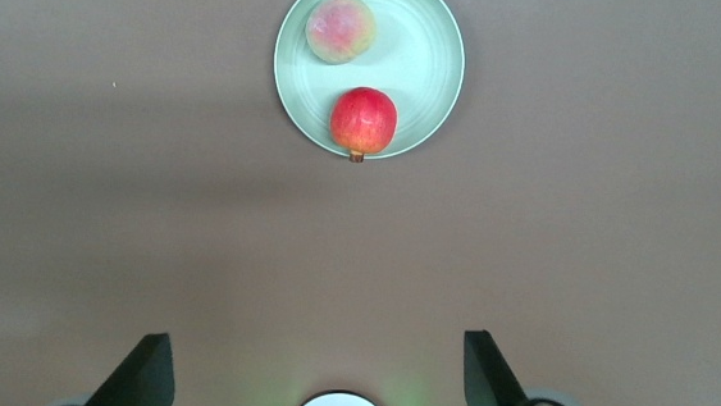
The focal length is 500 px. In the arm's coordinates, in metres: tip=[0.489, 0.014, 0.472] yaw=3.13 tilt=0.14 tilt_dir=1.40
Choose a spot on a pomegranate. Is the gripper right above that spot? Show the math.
Pomegranate: pixel (364, 115)
Spot straight below the gripper: (345, 120)
Gap right in the image ≈ 0.021 m
Gap up in the image ≈ 0.006 m
Image right, in the arm's axes = (cos(yaw), sin(yaw)) = (cos(3.13), sin(3.13)) = (-1.000, 0.012)
Image up, in the arm's axes = (-sin(yaw), cos(yaw)) = (-0.012, -1.000)
Move = gap right * image right + gap up * image up = 0.021 * (-1.000, 0.012) + 0.006 * (-0.012, -1.000) = (-0.021, -0.006) m
Target = tip + move = (0.489, 0.014) + (-0.021, -0.006) = (0.468, 0.008) m
Length of the move = sqrt((-0.021)^2 + (-0.006)^2) = 0.022 m
Lined up (within 0.02 m)? 0.022 >= 0.02, so no
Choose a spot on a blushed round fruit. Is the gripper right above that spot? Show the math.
Blushed round fruit: pixel (341, 28)
Spot straight below the gripper: (345, 120)
Gap right in the image ≈ -0.003 m
Gap up in the image ≈ 0.100 m
Image right, in the arm's axes = (cos(yaw), sin(yaw)) = (cos(3.13), sin(3.13)) = (-1.000, 0.012)
Image up, in the arm's axes = (-sin(yaw), cos(yaw)) = (-0.012, -1.000)
Move = gap right * image right + gap up * image up = -0.003 * (-1.000, 0.012) + 0.100 * (-0.012, -1.000) = (0.002, -0.100) m
Target = tip + move = (0.489, 0.014) + (0.002, -0.100) = (0.491, -0.086) m
Length of the move = sqrt(0.002^2 + (-0.100)^2) = 0.100 m
Lined up (within 0.02 m)? 0.100 >= 0.02, so no
